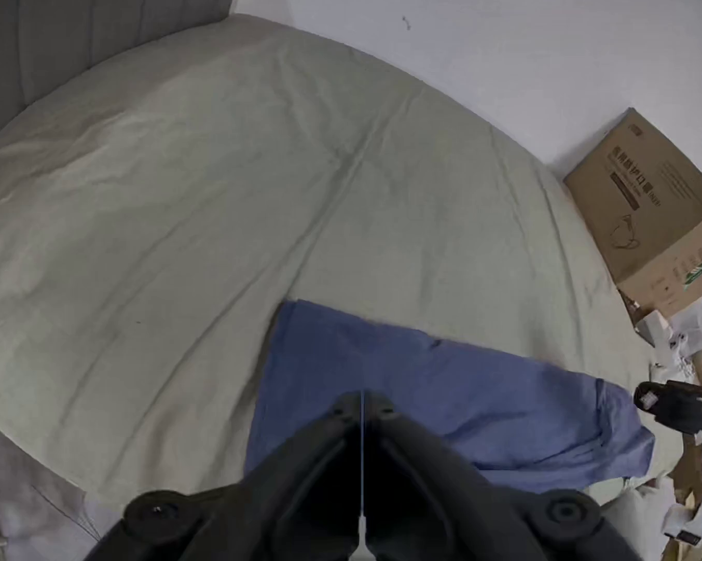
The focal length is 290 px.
Need depth of pixel (439, 161) from the camera.
Answer:
51.5 centimeters
Need depth of the shirt at (451, 395) from the camera.
Answer:
26.0 centimeters
Need depth of pixel (125, 227) from the camera.
Answer:
21.9 centimeters
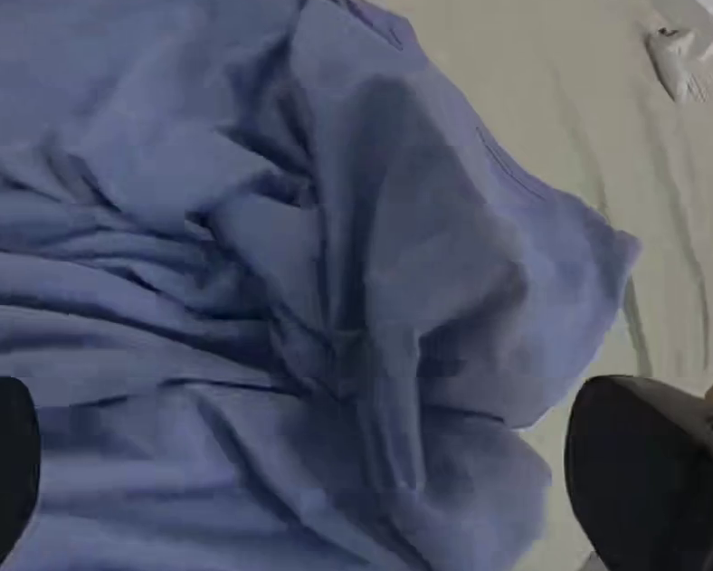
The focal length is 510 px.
Need depth of the shirt at (181, 252) from the camera.
Answer:
21.5 centimeters
Need depth of pixel (17, 87) from the camera.
Answer:
20.5 centimeters
Need depth of pixel (217, 47) from the camera.
Answer:
25.8 centimeters
